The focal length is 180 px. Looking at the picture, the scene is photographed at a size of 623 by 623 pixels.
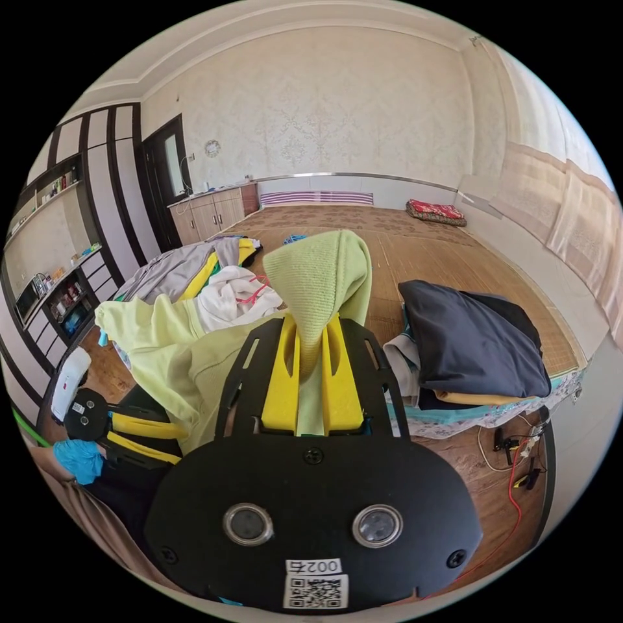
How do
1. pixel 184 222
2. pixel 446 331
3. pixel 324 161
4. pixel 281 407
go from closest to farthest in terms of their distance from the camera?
1. pixel 281 407
2. pixel 446 331
3. pixel 324 161
4. pixel 184 222

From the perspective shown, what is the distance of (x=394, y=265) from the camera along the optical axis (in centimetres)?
78.2

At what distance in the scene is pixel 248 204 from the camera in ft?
6.292

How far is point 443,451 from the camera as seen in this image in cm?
62.0

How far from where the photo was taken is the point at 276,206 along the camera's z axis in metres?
2.142

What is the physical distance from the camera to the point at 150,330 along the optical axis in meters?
0.425

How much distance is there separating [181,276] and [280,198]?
196.1cm

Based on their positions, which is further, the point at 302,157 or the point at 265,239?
the point at 302,157

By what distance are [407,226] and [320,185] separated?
4.122ft

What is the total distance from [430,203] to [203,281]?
100.16 inches

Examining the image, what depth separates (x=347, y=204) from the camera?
1984 millimetres

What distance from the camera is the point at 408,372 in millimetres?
335

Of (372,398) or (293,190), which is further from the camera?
(293,190)

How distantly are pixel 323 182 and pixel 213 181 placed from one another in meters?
1.622

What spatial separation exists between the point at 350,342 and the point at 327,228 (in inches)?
50.22

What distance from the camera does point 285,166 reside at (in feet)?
5.956

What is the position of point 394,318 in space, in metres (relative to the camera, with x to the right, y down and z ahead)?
(0.243, 0.013, 0.515)

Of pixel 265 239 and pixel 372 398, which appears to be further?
pixel 265 239

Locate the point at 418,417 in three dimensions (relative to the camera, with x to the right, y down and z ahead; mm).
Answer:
(248, 243, 346)

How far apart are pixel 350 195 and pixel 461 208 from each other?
4.599ft

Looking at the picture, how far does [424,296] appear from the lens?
391mm

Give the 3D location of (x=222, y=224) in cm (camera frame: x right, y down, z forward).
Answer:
(-116.1, -114.2, 199.2)

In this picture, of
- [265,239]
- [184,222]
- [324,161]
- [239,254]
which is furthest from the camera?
[184,222]
